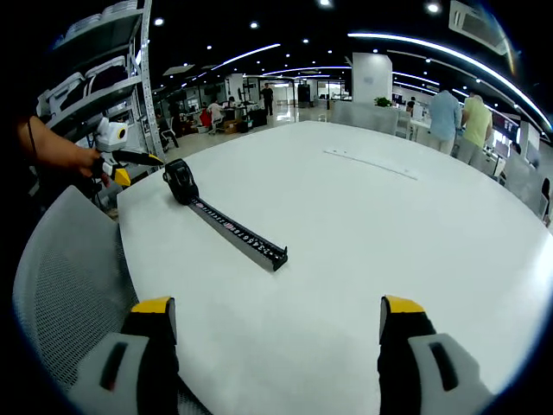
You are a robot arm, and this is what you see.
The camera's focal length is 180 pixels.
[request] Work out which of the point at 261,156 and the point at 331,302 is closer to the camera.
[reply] The point at 331,302
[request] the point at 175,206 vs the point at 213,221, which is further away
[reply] The point at 175,206
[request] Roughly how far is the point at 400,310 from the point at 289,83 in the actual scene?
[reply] 684.0 cm
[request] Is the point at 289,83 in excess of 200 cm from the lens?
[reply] Yes
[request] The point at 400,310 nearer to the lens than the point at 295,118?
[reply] Yes
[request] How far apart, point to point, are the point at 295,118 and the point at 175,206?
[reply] 502.7 cm
